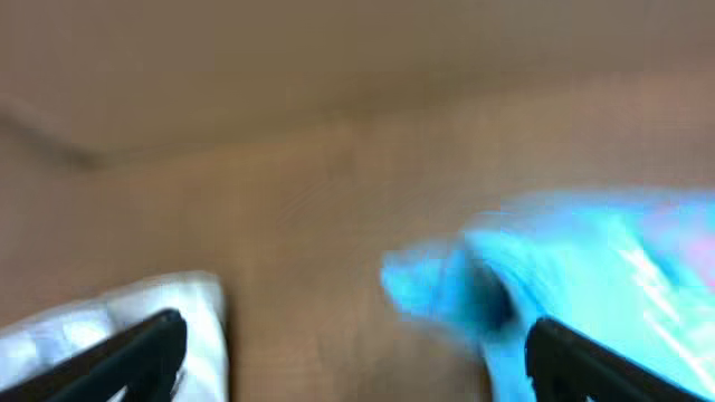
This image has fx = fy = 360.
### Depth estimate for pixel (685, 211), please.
29.5 centimetres

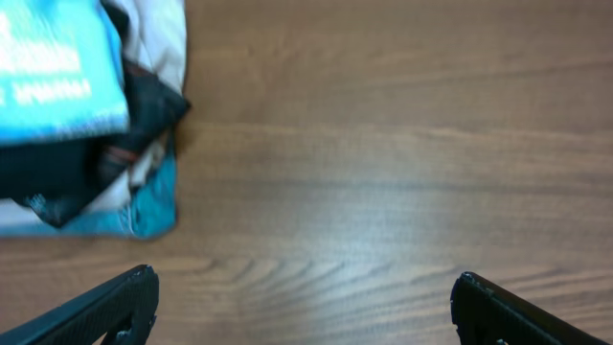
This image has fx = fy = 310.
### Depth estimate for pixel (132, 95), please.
27.7 centimetres

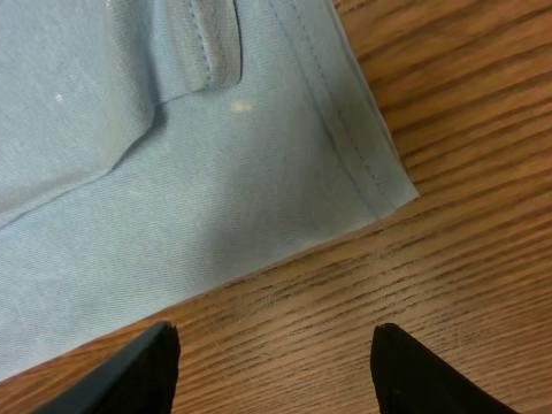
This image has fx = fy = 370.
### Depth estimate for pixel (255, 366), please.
16.1 centimetres

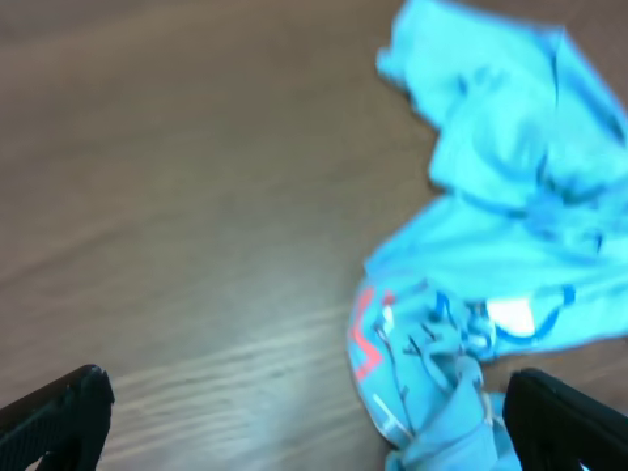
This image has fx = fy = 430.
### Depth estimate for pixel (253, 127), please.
38.2 centimetres

